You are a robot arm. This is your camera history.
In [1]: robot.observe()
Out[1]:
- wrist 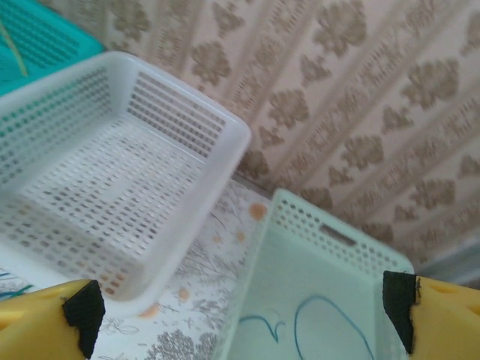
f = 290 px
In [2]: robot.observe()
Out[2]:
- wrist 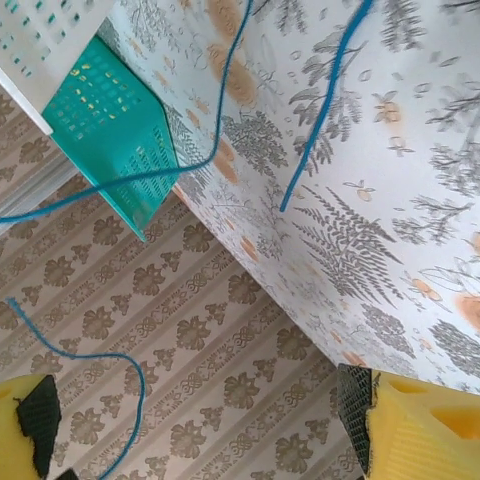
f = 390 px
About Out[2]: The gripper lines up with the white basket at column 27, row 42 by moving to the left.
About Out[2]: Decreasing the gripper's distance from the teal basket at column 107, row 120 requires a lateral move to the left.
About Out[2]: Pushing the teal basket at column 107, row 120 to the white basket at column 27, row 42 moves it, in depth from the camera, closer
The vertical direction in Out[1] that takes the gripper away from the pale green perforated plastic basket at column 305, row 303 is up.
